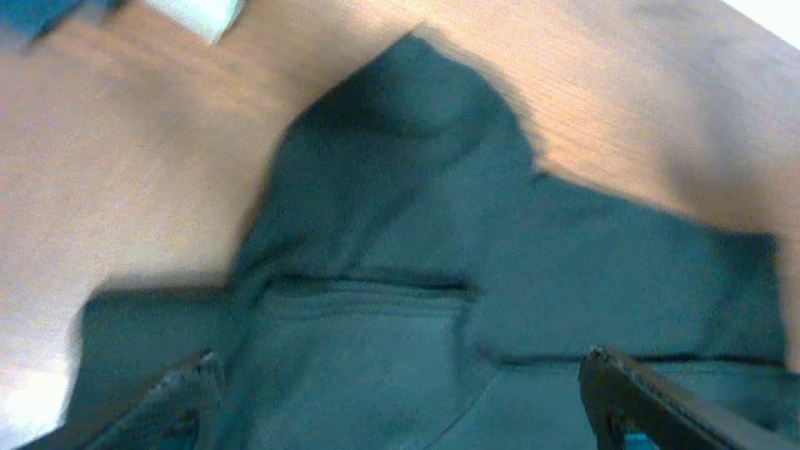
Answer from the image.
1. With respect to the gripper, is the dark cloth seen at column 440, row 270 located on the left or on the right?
right
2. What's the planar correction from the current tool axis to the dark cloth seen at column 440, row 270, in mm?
right 28 / down 90
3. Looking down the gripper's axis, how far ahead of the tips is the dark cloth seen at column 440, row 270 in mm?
185
